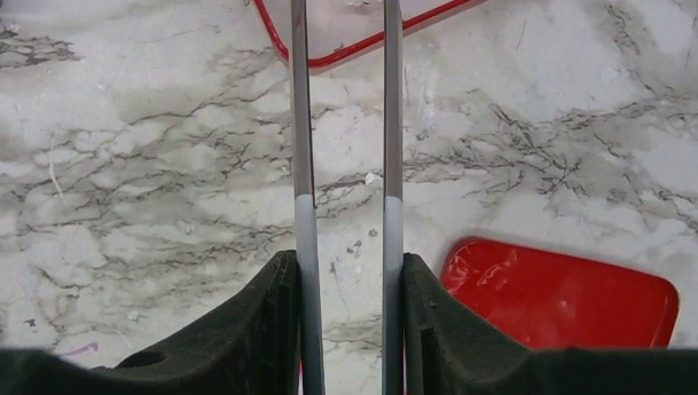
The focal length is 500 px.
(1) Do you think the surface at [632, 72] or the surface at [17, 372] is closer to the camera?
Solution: the surface at [17, 372]
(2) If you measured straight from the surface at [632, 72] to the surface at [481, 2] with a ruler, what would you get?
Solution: around 12 centimeters
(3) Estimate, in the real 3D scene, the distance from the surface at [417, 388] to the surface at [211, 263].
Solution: around 30 centimeters
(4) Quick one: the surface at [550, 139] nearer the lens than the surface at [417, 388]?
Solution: nope
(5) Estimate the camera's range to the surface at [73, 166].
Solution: around 31 centimeters
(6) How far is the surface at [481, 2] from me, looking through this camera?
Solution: around 32 centimeters
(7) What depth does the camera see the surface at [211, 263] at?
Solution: around 33 centimeters
